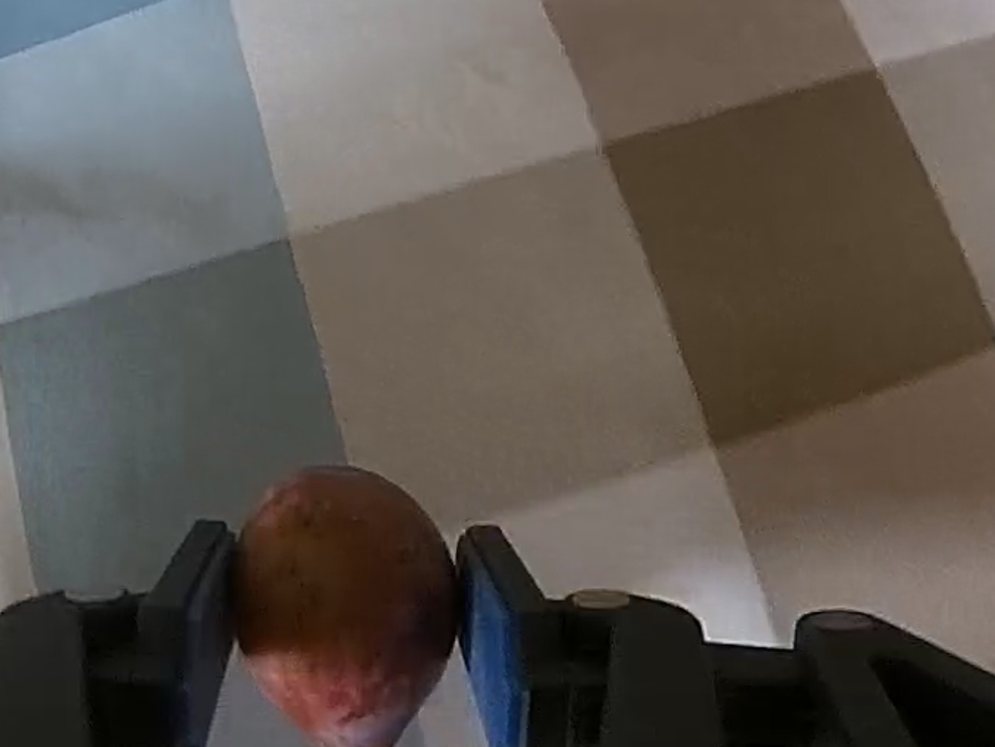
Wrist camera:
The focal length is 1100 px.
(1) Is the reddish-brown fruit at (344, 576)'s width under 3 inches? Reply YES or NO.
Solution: YES
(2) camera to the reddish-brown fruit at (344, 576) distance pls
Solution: 4.9 inches
